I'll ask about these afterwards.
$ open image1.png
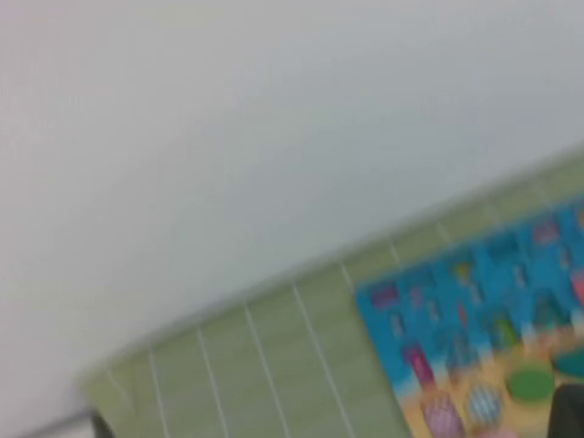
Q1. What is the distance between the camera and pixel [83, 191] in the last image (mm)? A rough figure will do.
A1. 537mm

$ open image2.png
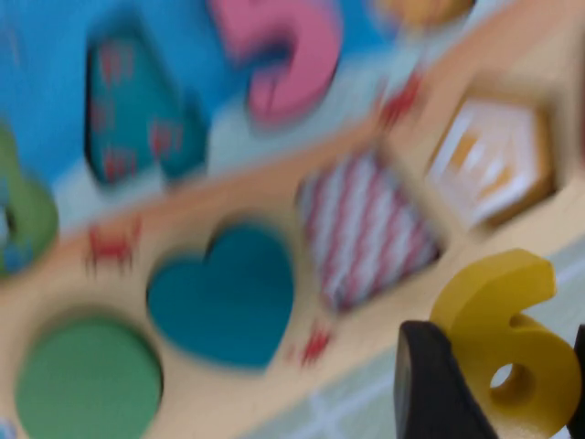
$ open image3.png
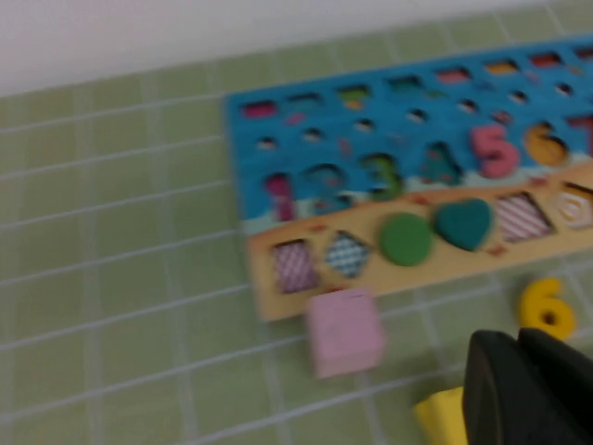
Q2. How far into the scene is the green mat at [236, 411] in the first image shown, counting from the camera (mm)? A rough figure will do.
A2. 594mm

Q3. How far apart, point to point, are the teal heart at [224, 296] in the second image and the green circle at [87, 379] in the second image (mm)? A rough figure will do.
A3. 43mm

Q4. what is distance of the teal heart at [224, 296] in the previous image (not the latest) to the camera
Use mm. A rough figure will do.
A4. 159mm

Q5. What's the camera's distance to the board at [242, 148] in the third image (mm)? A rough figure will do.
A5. 418mm

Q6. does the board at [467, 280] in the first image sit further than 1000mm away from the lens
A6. nope

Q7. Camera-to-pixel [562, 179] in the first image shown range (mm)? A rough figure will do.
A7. 646mm

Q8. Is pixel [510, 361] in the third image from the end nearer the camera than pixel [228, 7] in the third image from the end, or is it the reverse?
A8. pixel [228, 7] in the third image from the end

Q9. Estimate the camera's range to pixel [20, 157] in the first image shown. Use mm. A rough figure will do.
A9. 502mm

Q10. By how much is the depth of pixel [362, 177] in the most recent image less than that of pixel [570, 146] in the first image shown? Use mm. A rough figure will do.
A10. 260mm

